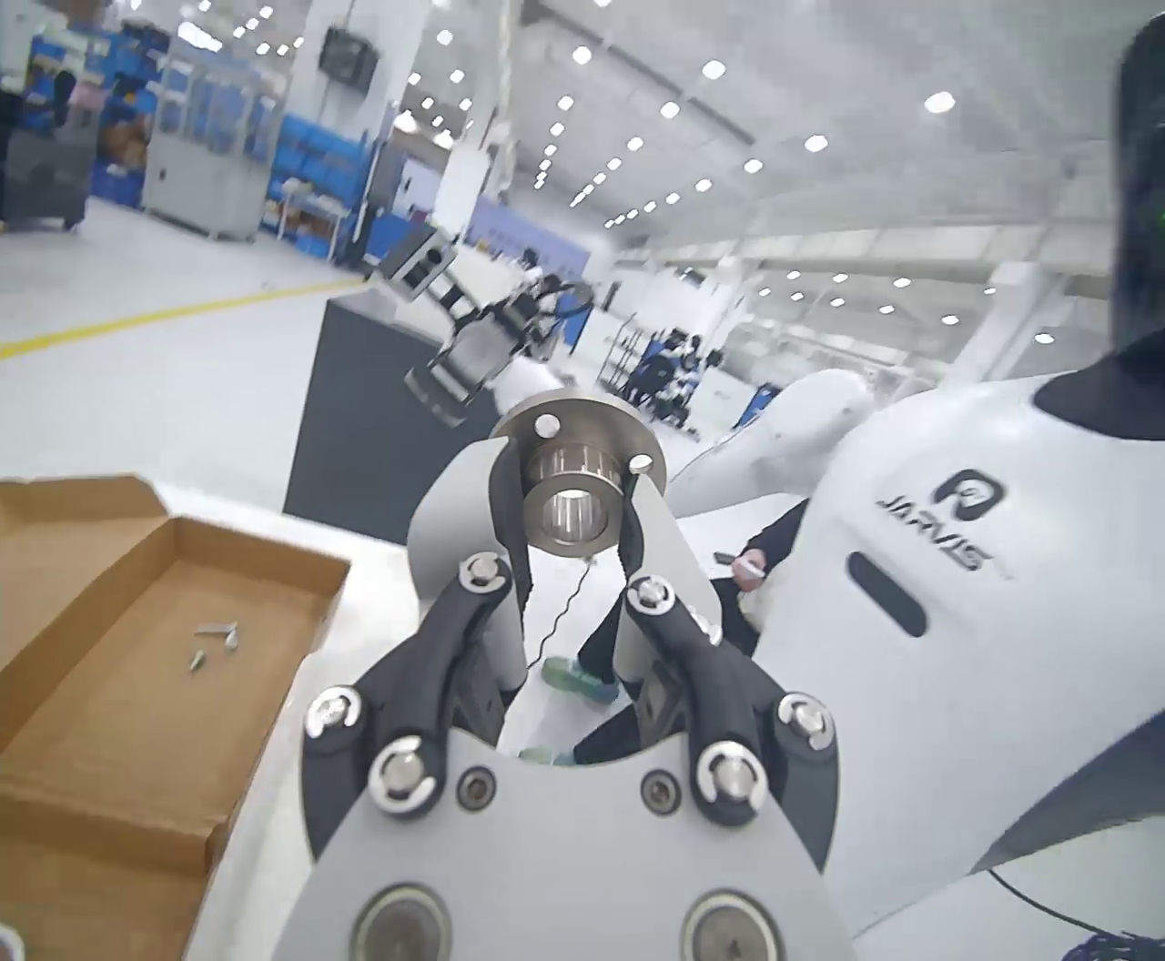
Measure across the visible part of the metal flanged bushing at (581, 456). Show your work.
Physical size ~ 4.9 cm
Endpoints: (558, 390), (612, 545)
Size in pixels = sqrt((612 - 558)**2 + (545 - 390)**2) = 164 px
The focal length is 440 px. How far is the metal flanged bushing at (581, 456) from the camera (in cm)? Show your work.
Depth = focal length * physical size / size in pixels = 440 * 4.9 / 164 = 13.1 cm
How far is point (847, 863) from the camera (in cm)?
28.5
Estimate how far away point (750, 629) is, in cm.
124.9
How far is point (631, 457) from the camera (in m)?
0.130
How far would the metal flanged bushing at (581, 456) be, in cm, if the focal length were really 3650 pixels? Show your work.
Depth = focal length * physical size / size in pixels = 3650 * 4.9 / 164 = 109.1 cm
